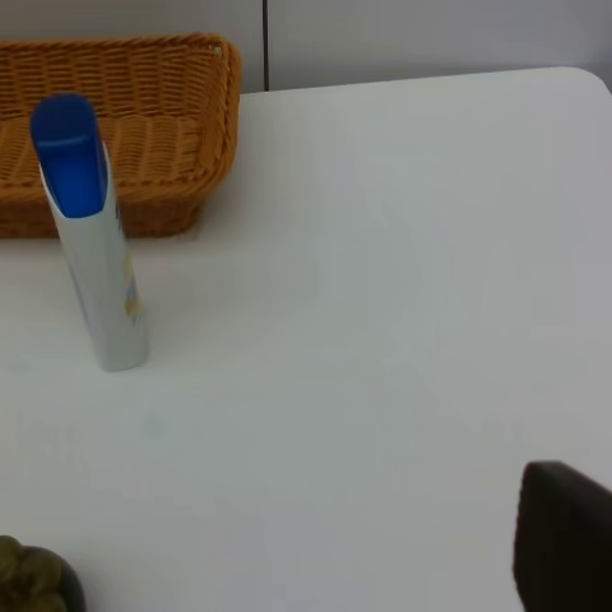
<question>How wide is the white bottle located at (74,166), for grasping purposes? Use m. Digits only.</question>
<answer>0.031</answer>
